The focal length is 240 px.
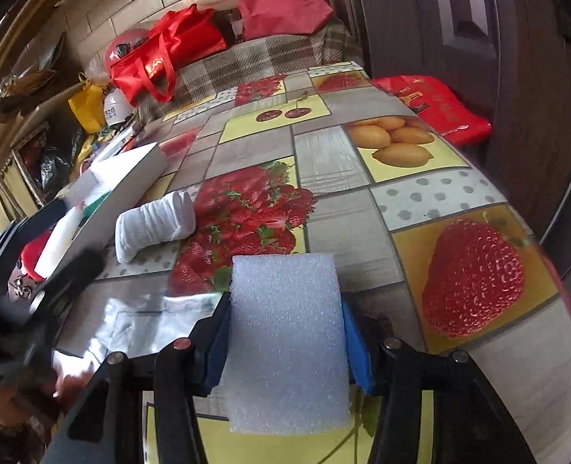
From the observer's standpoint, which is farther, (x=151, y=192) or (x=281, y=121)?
(x=281, y=121)

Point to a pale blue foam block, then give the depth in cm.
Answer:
(288, 338), 9.6 cm

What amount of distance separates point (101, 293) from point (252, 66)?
660 mm

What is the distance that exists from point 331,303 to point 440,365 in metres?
0.056

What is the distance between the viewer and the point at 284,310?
10.4 centimetres

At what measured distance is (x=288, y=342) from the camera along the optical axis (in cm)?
9.4

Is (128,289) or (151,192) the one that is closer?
(128,289)

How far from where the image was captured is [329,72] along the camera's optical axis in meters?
0.405

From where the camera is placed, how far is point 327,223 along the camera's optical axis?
162 mm

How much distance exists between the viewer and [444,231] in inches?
5.05

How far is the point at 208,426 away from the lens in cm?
9.0

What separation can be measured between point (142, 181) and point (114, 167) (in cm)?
14.8

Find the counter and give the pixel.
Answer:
(328, 167)

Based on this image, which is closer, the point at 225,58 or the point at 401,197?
the point at 401,197

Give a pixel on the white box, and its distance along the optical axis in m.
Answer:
[134,174], 0.255 m

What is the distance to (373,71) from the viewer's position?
54.7 centimetres

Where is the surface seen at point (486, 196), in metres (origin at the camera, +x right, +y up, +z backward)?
(0.150, 0.028, -0.132)

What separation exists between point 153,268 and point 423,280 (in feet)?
0.652

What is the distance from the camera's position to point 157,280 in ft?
0.554

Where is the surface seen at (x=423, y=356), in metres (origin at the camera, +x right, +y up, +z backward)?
(0.050, -0.045, -0.068)
